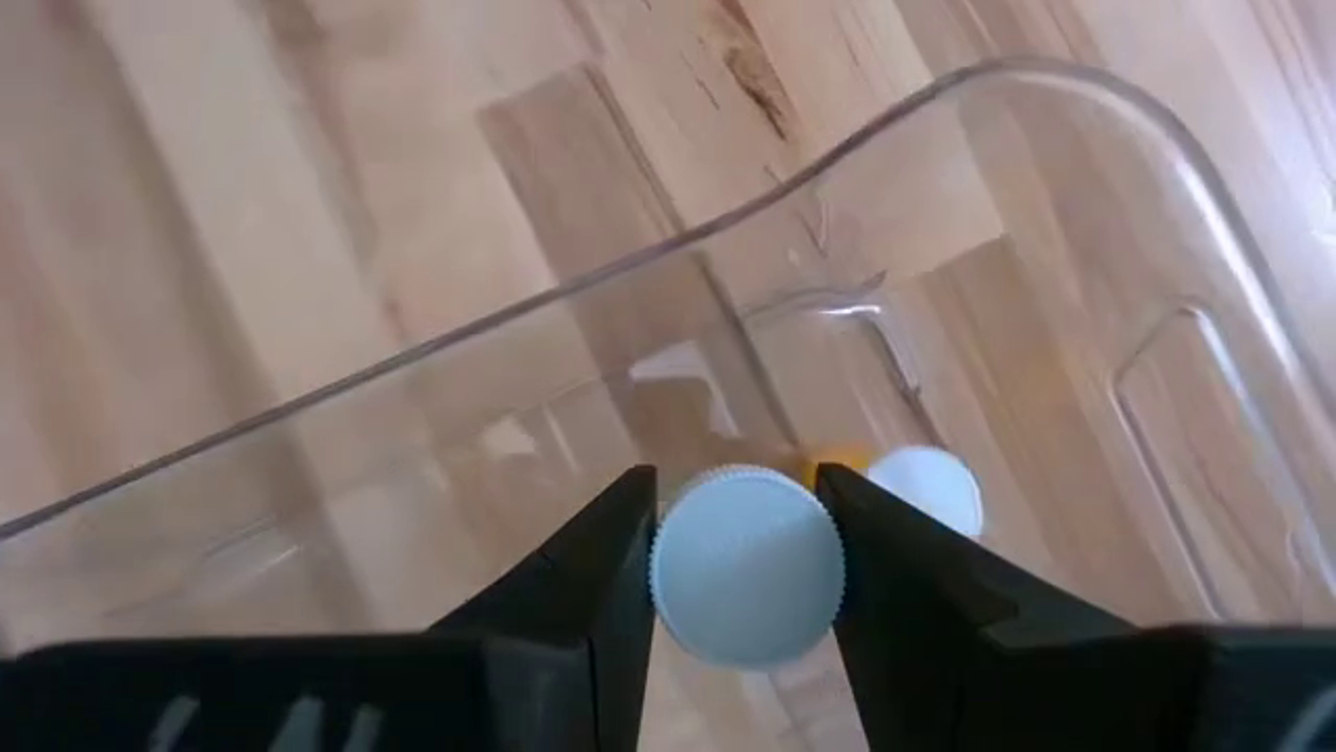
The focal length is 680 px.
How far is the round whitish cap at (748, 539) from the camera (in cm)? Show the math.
Actual size: about 2.6 cm
Endpoints: (748, 466), (748, 669)
Size in pixels = 669 - 466 = 203 px
Depth = focal length * actual size / size in pixels = 680 * 2.6 / 203 = 8.7 cm
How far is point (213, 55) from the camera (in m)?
0.20
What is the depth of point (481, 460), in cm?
19.9
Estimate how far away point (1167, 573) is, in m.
0.20
